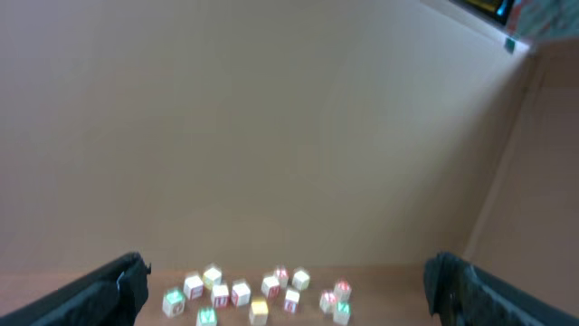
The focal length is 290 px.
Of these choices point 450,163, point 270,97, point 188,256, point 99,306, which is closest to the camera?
point 99,306

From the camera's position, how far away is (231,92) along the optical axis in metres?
0.607

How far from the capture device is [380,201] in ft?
2.758

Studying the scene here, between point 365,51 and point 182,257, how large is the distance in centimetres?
64.3

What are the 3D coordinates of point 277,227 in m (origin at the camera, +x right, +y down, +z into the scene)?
(-0.033, 0.162, 0.749)

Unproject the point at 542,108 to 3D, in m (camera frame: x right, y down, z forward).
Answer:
(0.759, -0.168, 0.874)

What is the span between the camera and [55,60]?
496mm

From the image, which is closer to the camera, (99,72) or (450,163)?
(99,72)

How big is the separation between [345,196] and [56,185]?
641 mm

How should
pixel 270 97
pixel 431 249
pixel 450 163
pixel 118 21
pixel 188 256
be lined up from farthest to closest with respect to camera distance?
pixel 431 249 → pixel 450 163 → pixel 188 256 → pixel 270 97 → pixel 118 21

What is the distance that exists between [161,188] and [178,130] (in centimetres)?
13.1

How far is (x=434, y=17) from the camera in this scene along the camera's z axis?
0.717 m

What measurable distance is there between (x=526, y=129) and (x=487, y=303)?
1.095 metres

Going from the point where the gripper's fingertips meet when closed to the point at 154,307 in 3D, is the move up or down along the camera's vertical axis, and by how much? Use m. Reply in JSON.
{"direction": "down", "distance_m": 0.245}

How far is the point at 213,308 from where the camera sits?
1.948 ft

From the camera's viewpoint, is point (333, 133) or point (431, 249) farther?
point (431, 249)

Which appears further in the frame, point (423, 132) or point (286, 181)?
point (423, 132)

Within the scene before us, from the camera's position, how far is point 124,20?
1.678ft

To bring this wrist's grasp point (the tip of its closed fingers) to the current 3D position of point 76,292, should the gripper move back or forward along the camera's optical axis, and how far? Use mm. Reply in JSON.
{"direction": "back", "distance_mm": 29}

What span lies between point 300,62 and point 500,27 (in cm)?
60.3

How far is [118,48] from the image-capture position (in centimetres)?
52.1

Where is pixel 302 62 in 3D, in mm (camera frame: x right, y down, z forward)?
(27, -222, 637)

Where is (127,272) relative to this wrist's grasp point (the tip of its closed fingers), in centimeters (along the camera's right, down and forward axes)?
(-4.6, -0.3, -1.1)

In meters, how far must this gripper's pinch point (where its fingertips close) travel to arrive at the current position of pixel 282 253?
0.713

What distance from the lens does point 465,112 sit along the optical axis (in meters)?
0.848

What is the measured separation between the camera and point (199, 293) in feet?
2.022

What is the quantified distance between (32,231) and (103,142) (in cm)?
22.6
